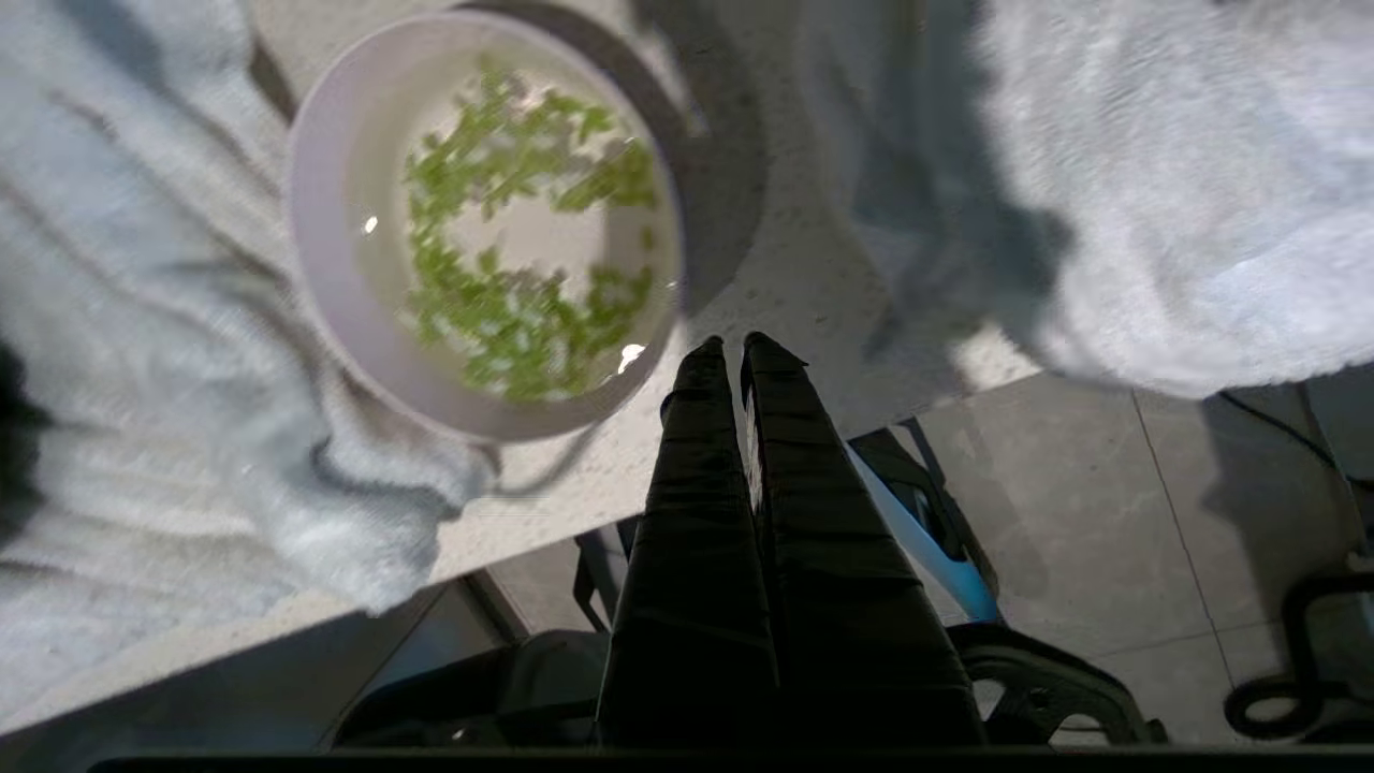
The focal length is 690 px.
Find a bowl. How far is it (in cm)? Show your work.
Location: (379, 100)
Endpoints: (300, 266), (673, 184)
Size in the image = √((673 − 300)² + (266 − 184)²) = 382 px
Actual size ≈ 11.9 cm
Distance from the camera = focal length × actual size ÷ size in the image = 690 × 11.9 ÷ 382 = 21.5 cm
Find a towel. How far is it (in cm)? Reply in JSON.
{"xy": [1099, 154], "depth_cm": 14.7}
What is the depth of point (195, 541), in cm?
32.1
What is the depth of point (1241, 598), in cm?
126.2
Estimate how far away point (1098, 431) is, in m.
1.19
